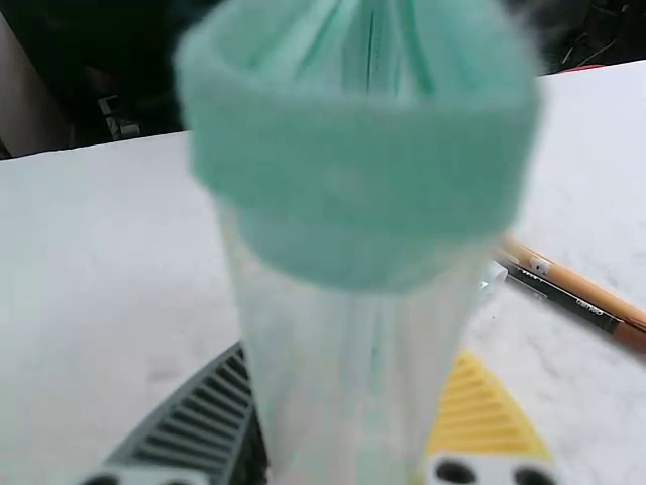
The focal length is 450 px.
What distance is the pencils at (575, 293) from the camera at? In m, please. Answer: 0.272 metres
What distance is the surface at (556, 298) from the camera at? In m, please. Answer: 0.276 metres
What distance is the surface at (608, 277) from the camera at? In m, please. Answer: 0.286 metres
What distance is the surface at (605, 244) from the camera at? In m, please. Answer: 0.307 metres
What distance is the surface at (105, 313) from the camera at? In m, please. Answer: 0.289 metres
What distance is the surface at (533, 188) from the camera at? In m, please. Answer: 0.355 metres
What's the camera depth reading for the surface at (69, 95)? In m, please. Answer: 1.249 metres
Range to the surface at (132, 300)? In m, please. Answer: 0.296 metres
